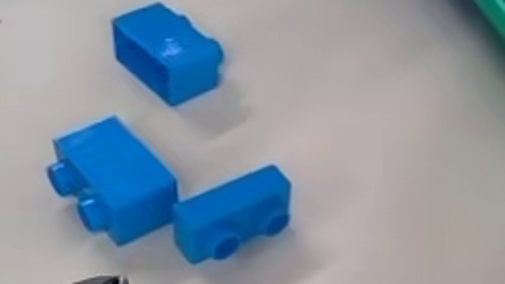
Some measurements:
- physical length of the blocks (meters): 0.04
